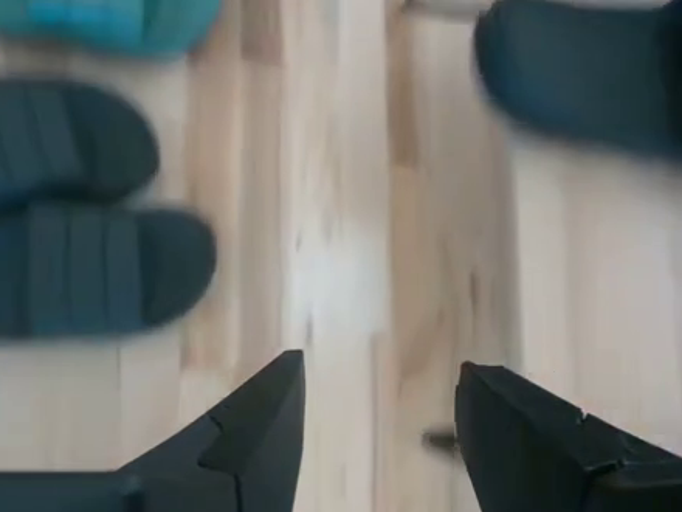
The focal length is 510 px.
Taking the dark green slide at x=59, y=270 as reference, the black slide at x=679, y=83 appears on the right side in the photo.
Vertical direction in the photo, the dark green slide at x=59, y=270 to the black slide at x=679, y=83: up.
